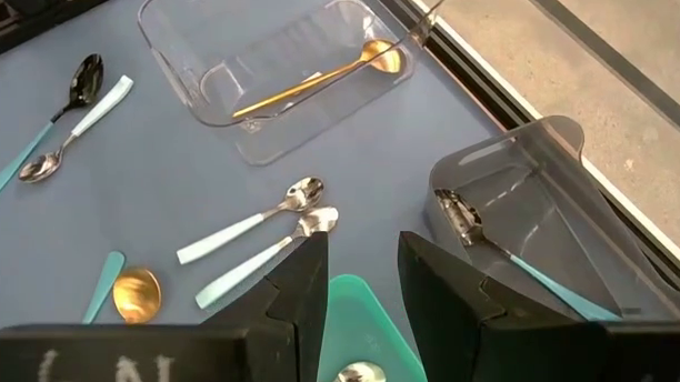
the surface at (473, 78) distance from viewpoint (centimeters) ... 39.7
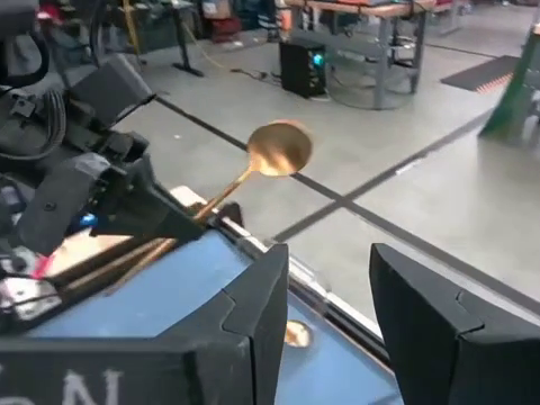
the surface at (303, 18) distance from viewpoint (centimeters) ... 360.6
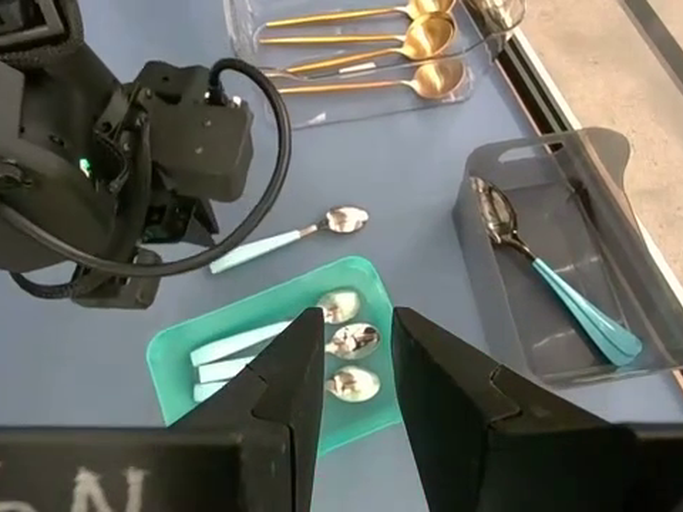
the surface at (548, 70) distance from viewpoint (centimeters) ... 152.1
